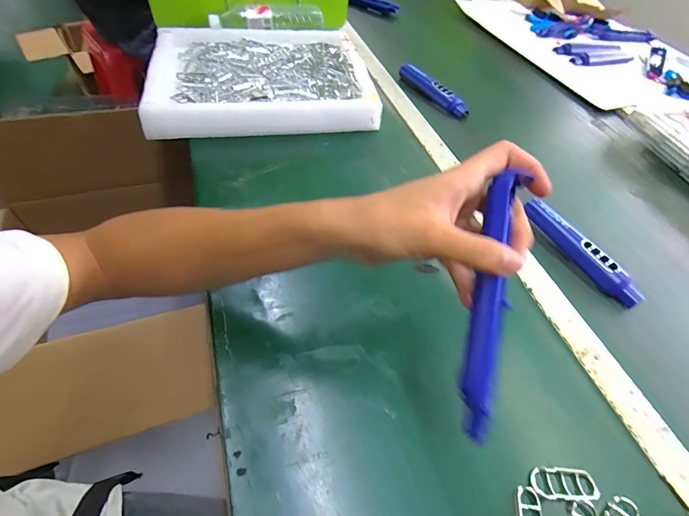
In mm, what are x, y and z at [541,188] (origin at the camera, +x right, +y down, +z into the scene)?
(136, -48, 254)

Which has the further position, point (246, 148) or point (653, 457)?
point (246, 148)

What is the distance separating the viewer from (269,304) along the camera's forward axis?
381mm

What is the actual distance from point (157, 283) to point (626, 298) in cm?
50.3

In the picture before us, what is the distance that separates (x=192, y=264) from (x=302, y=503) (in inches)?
7.92

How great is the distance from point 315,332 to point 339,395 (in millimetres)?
65

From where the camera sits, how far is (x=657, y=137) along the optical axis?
61.8cm

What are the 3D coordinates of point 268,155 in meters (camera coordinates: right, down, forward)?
(-0.121, -0.164, 0.587)

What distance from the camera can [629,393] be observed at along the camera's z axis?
0.357 metres

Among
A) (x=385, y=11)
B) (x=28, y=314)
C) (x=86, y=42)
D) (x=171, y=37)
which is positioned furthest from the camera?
(x=86, y=42)

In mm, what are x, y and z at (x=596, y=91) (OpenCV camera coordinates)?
(526, -347, 766)

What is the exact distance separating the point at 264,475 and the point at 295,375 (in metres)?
0.084

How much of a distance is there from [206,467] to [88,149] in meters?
0.824

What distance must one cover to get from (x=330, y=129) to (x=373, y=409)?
42.8cm

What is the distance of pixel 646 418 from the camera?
342 mm

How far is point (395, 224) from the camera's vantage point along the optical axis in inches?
8.91

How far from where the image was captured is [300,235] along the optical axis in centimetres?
25.2

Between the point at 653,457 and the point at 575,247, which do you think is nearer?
the point at 653,457

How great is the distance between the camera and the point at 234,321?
0.366 meters

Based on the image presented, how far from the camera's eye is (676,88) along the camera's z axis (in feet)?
2.579

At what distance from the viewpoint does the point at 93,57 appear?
1.497 meters

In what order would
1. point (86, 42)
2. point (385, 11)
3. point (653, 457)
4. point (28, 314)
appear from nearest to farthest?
point (28, 314)
point (653, 457)
point (385, 11)
point (86, 42)

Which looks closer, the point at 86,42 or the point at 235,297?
the point at 235,297
